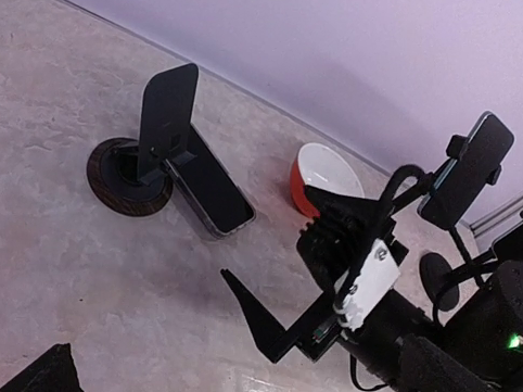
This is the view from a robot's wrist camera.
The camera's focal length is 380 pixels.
Check whether the phone at (215, 198) sits less than 0.5 metres away from the jaw tips. Answer yes or no.
=> Yes.
